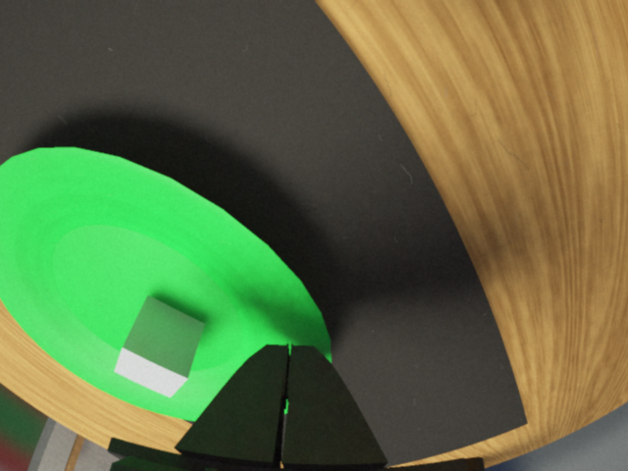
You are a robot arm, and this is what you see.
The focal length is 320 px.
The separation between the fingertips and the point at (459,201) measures 8.2 centimetres.
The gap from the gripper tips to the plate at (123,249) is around 7.7 centimetres.
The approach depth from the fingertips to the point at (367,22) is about 2.6 centimetres.
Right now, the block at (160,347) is 5.3 centimetres from the gripper tips.
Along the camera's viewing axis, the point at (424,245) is 11.2 centimetres out.
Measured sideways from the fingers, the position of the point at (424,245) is 4.8 centimetres to the right.
